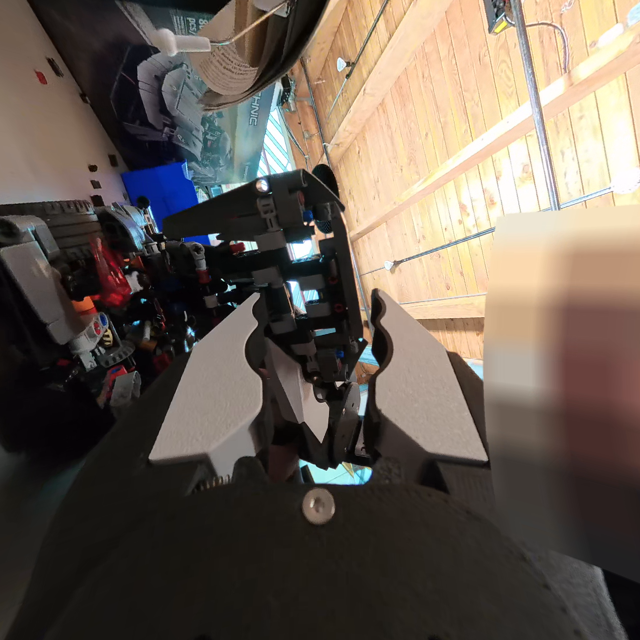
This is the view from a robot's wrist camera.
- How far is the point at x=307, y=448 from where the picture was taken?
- Roughly 18.9 cm
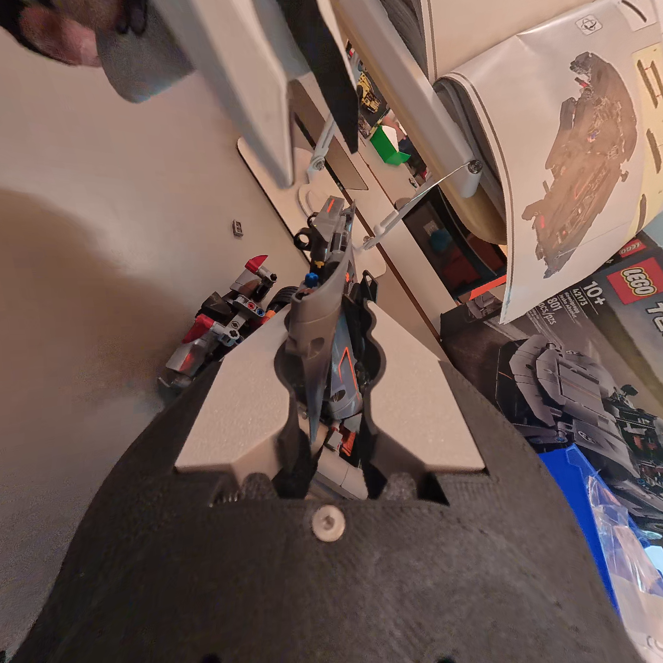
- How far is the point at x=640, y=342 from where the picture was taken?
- Roughly 32.5 cm
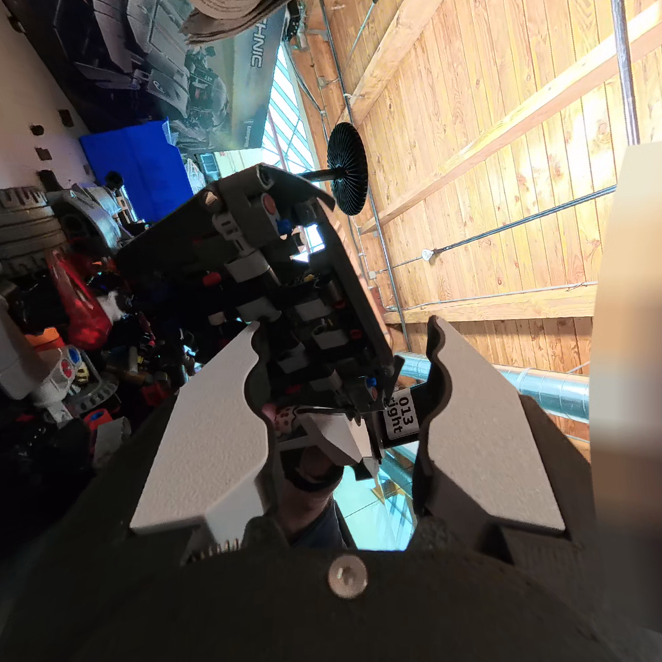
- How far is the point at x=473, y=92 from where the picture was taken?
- Roughly 263.8 cm
